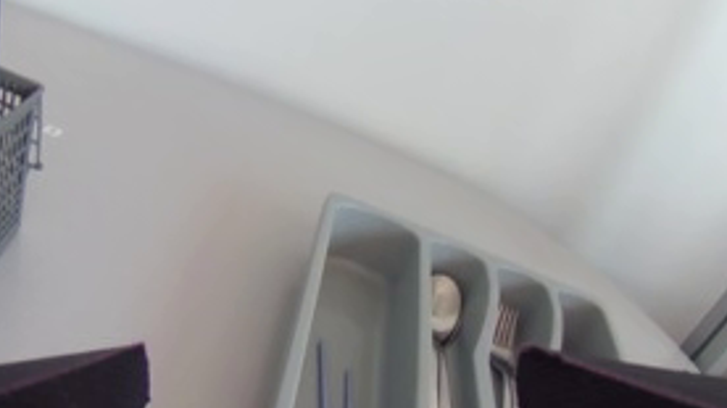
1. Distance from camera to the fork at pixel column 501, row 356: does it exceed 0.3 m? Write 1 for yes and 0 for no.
1
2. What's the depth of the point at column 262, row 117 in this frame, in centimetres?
70.8
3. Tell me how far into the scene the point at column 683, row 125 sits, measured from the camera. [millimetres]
762
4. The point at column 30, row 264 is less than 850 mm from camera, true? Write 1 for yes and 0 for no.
1
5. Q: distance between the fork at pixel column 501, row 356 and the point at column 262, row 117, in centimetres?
40.2
